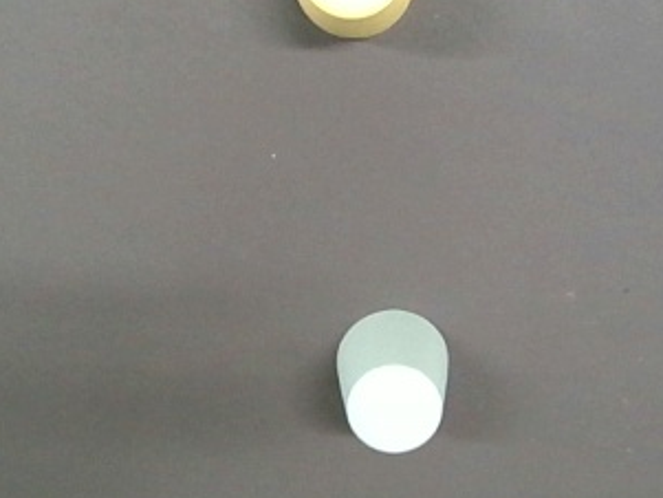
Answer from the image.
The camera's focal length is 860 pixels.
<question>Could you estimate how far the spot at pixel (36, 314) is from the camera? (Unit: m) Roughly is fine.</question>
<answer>The spot at pixel (36, 314) sits about 0.59 m away.</answer>
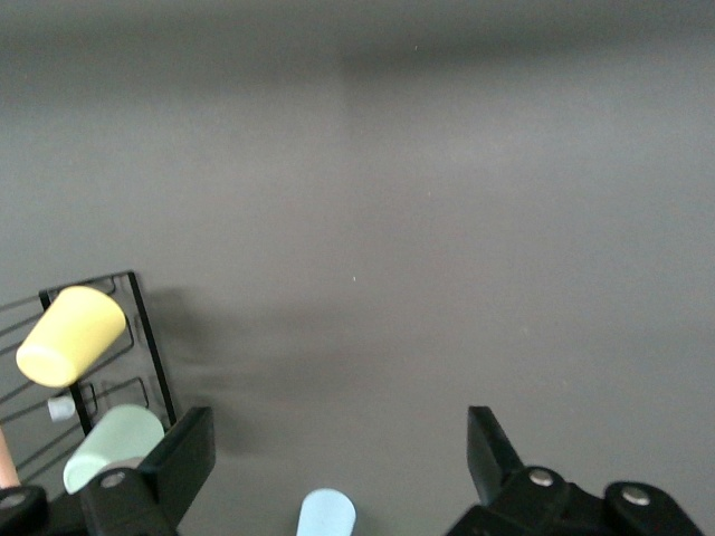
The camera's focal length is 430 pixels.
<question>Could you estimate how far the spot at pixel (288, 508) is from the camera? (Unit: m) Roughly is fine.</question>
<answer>The spot at pixel (288, 508) sits about 0.60 m away.</answer>
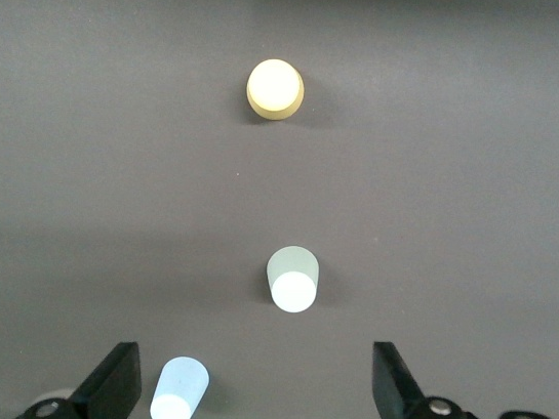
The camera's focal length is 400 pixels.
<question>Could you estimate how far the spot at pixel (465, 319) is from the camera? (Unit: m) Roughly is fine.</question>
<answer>The spot at pixel (465, 319) sits about 0.60 m away.</answer>
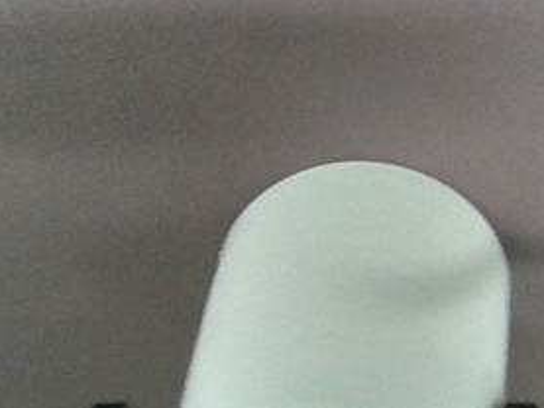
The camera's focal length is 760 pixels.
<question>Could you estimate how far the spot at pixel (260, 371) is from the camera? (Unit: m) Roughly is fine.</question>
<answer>The spot at pixel (260, 371) sits about 0.13 m away.</answer>
